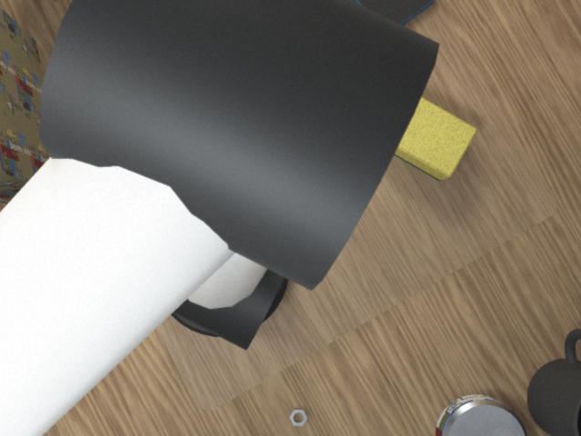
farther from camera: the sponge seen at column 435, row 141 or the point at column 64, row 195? the sponge seen at column 435, row 141
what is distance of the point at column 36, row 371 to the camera 25.3 centimetres
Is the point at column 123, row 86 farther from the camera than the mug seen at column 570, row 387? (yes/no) no
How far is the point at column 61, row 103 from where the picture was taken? 21.8 centimetres
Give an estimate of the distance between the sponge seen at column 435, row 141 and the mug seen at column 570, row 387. 26.3 centimetres
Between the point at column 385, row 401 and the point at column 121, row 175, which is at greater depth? the point at column 385, row 401
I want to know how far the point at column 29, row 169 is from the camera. 59.6 centimetres
